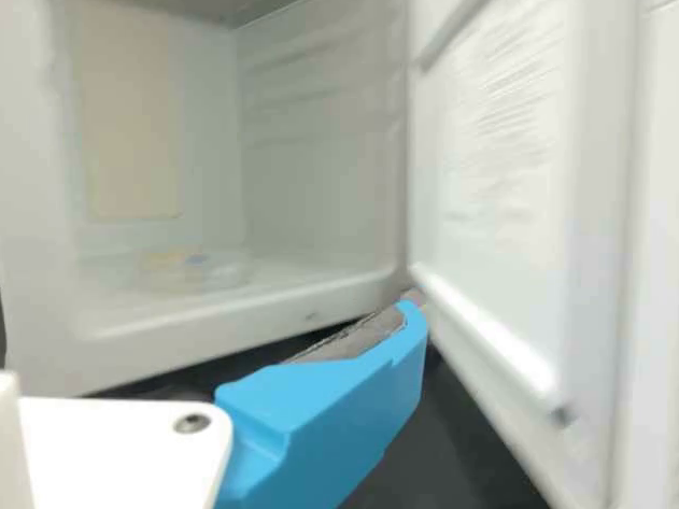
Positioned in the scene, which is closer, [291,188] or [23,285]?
[23,285]

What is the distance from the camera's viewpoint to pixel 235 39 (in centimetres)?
60.7

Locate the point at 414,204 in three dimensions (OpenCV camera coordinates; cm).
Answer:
(6.9, -4.5, 42.5)

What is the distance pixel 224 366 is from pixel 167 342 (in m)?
0.063

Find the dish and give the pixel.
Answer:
(192, 272)

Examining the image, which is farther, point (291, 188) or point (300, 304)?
point (291, 188)

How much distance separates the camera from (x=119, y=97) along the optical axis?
51.9 cm

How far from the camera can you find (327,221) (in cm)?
51.8

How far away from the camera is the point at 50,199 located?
0.259 m

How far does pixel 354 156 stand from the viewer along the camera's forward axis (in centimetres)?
48.6

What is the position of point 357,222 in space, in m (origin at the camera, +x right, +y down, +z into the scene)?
(0.019, -0.034, 0.485)

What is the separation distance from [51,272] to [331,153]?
313mm

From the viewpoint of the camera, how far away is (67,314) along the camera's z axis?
270 mm

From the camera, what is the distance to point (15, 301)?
252 millimetres

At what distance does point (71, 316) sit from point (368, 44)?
357 mm

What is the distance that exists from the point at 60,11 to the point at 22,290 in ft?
1.193

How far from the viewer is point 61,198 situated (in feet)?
0.862

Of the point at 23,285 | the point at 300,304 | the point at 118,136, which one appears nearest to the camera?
the point at 23,285
